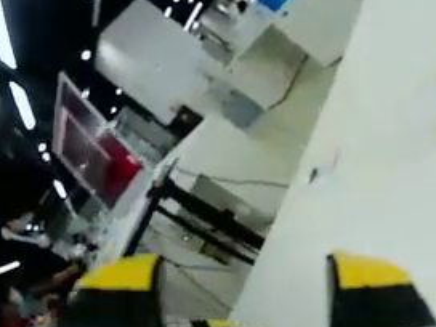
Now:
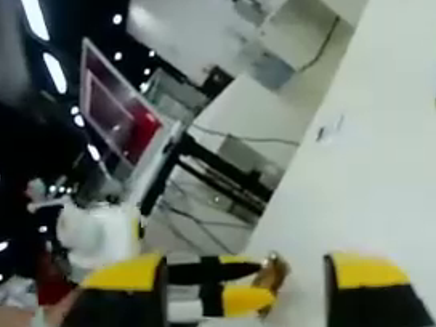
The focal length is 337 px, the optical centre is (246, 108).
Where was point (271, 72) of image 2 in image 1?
[240, 111]
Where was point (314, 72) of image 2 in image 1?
[283, 111]
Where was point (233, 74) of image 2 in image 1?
[201, 113]
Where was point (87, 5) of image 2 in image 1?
[56, 38]
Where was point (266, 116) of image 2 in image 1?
[238, 155]
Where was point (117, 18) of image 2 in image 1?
[86, 54]
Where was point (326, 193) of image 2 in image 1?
[330, 236]
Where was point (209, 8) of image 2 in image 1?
[177, 46]
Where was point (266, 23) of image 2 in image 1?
[235, 61]
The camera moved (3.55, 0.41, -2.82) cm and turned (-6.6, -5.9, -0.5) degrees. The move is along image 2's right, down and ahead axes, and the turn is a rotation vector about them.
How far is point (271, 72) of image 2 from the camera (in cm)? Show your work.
In image 1: (240, 111)
Lens distortion: small
Without the rotation = (240, 111) rotated by (6.6, 5.9, 0.5) degrees = (275, 72)
Shift in x = 275 - 271 = 4 px, too small to triangulate
Estimated depth ~ 437.0 cm
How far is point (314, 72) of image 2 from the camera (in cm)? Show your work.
In image 1: (283, 111)
Lens distortion: small
Without the rotation = (283, 111) rotated by (6.6, 5.9, 0.5) degrees = (319, 72)
Shift in x = 319 - 314 = 5 px, too small to triangulate
Estimated depth ~ 346.5 cm
